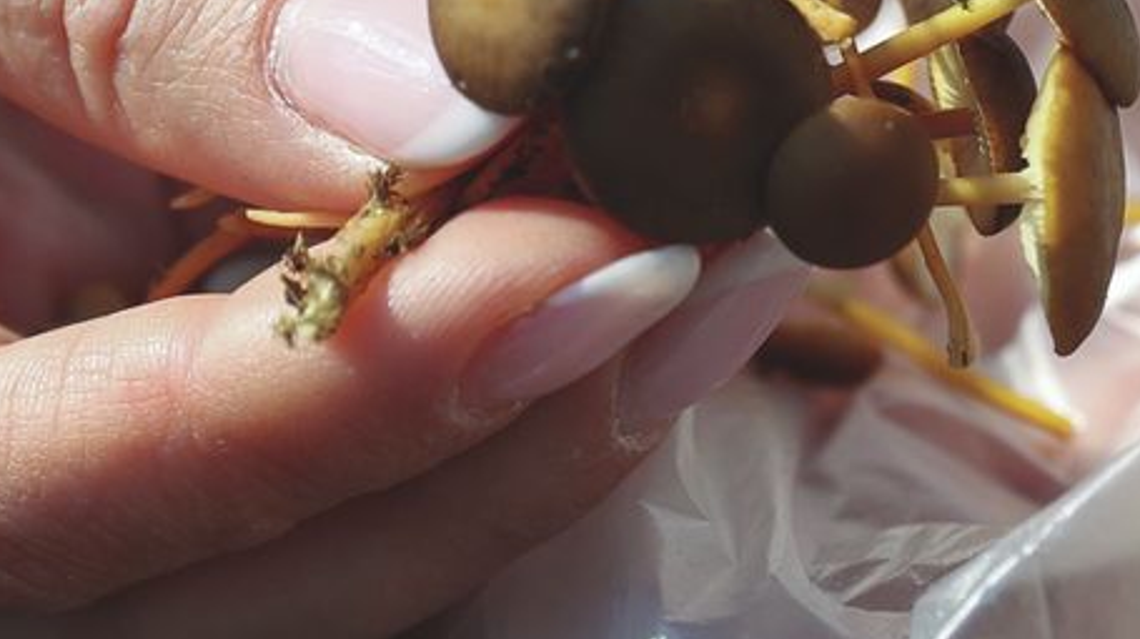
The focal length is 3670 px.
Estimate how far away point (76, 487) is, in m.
0.207
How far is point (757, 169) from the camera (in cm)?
18.4
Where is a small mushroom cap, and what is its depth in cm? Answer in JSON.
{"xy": [1076, 196], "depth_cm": 18.6}
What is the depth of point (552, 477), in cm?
20.9
